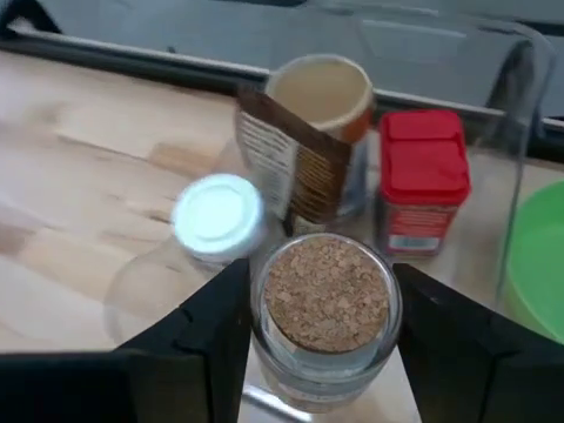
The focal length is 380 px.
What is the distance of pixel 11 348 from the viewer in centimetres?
29.2

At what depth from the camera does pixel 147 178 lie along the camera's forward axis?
1.165 feet

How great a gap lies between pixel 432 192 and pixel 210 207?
0.391 ft

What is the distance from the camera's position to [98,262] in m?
0.32

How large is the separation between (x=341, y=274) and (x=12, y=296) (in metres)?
0.33

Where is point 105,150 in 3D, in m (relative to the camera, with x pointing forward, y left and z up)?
(0.381, 0.175, 0.060)

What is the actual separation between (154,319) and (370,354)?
9.23 inches

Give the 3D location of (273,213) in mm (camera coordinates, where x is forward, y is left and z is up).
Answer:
(252, 6, -1)

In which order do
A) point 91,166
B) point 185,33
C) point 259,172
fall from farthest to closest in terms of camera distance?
point 185,33 > point 91,166 > point 259,172

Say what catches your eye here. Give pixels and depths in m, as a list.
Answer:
- brown-labelled cup (323, 91): 0.212 m
- white-lidded jar (216, 217): 0.188 m
- cork-topped jar (326, 308): 0.091 m
- red tin (422, 176): 0.211 m

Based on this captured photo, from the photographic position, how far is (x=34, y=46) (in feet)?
1.56

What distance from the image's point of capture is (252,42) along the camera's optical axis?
168.6cm

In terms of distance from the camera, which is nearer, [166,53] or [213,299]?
[213,299]

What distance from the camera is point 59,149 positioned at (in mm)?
393

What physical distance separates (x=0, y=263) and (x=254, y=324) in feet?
1.11

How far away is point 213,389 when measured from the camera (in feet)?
0.21

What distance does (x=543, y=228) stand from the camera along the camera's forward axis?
0.871ft

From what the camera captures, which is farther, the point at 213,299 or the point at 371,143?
the point at 371,143
